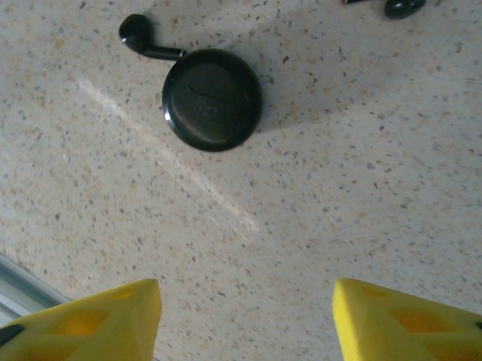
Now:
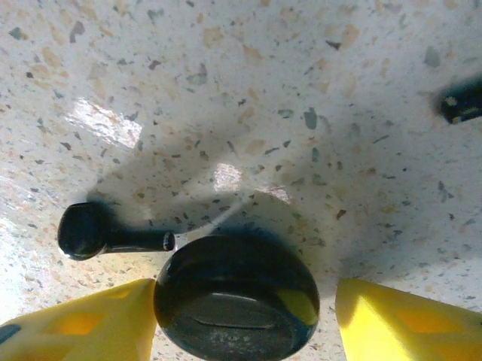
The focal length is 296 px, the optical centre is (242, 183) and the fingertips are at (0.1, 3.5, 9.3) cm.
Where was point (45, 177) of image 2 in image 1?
out of view
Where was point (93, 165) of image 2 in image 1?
out of view
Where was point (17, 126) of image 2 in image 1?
out of view
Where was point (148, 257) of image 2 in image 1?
[163, 73]
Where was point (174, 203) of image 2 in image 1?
[193, 31]
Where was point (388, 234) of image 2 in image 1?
[310, 81]
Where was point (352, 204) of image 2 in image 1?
[292, 52]
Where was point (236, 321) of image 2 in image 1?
[213, 90]
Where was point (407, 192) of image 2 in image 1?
[323, 50]
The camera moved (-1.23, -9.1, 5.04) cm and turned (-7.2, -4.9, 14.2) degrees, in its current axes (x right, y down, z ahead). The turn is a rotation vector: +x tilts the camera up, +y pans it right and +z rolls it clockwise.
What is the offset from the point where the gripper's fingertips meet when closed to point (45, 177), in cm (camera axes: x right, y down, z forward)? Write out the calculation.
Same point in image 1: out of view, so can't triangulate
Depth ≈ 8.4 cm
Right of the camera = (x - centre x) * depth / focal length = (45 - 242) * 8.4 / 296 = -5.6 cm
Down from the camera = (y - centre y) * depth / focal length = (177 - 183) * 8.4 / 296 = -0.2 cm
Offset = (right, down, depth) - fingertips = (-5.6, -0.2, 8.4) - (0.1, 3.5, 9.3) = (-5.7, -3.7, -0.9) cm
Between the fingers? no
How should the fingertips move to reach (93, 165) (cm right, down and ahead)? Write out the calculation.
Same point in image 1: out of view, so can't triangulate
Depth ≈ 8.1 cm
Right of the camera = (x - centre x) * depth / focal length = (93 - 242) * 8.1 / 296 = -4.1 cm
Down from the camera = (y - centre y) * depth / focal length = (165 - 183) * 8.1 / 296 = -0.5 cm
Offset = (right, down, depth) - fingertips = (-4.1, -0.5, 8.1) - (0.1, 3.5, 9.3) = (-4.2, -4.0, -1.2) cm
Between the fingers? no
